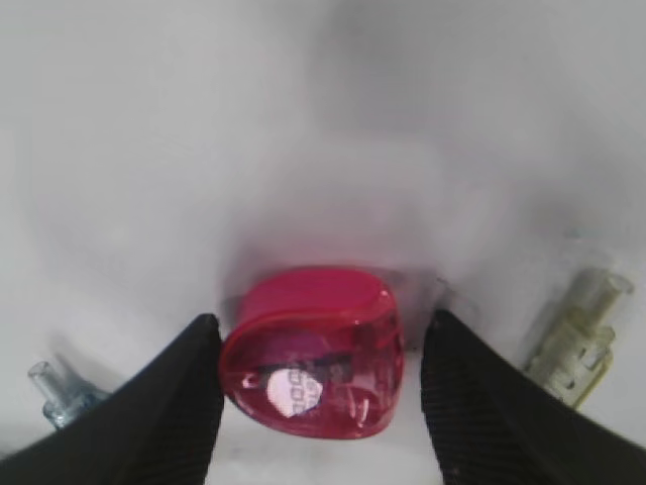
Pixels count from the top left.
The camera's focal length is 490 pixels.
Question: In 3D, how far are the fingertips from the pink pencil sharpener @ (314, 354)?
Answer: I estimate 0.5 inches.

